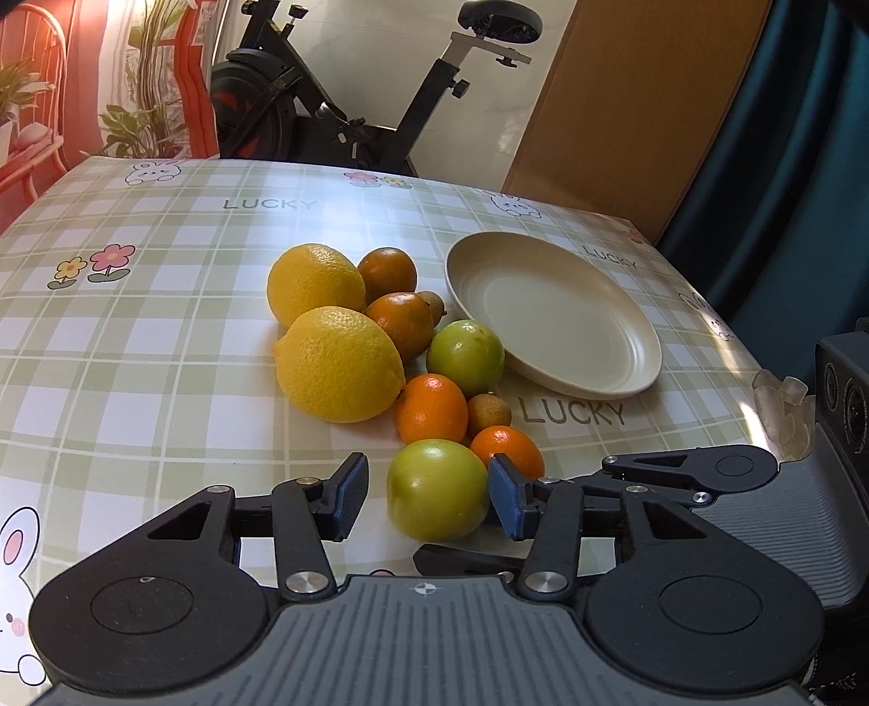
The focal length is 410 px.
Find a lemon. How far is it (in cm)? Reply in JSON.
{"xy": [339, 364], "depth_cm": 17.5}
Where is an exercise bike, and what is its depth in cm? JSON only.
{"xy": [260, 79], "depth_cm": 85.7}
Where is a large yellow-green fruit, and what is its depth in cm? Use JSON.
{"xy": [435, 479], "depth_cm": 15.3}
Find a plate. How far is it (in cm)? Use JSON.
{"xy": [571, 332], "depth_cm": 31.8}
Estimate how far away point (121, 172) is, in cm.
34.0
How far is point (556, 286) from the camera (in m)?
0.36
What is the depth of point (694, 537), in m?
0.07
